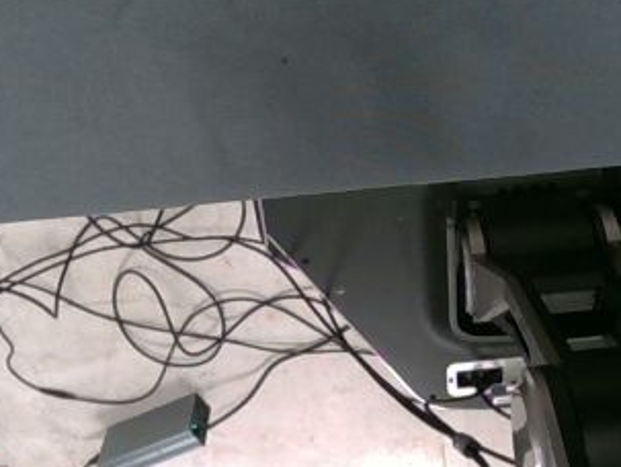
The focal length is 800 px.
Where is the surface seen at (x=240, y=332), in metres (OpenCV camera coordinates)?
(-0.119, 0.172, 1.361)

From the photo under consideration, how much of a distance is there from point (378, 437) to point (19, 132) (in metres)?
1.34

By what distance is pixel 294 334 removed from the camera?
1.36 metres

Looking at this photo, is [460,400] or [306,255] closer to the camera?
[306,255]

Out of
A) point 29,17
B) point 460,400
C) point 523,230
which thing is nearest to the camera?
point 29,17

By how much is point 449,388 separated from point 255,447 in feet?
2.00

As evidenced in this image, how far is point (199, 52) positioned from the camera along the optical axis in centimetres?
22.1

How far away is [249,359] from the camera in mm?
1392

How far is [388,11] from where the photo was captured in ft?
0.70

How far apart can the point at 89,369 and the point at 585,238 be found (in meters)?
0.93

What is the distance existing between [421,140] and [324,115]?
29mm

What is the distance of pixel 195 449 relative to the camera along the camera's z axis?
4.964 ft

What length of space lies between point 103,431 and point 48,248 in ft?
1.33

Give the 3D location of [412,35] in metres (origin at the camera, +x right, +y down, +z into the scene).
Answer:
(0.027, -0.052, 0.218)

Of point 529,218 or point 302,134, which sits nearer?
point 302,134

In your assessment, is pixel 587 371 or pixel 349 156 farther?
pixel 587 371

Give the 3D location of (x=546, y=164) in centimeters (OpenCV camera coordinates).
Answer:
(6.9, -2.0, 23.5)

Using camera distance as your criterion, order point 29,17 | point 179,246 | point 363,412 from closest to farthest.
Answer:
point 29,17
point 179,246
point 363,412

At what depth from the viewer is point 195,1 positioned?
0.703 ft

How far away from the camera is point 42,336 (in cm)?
137.9

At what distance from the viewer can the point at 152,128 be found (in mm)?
232

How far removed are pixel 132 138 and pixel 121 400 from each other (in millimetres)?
1298

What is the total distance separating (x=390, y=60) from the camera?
0.22m
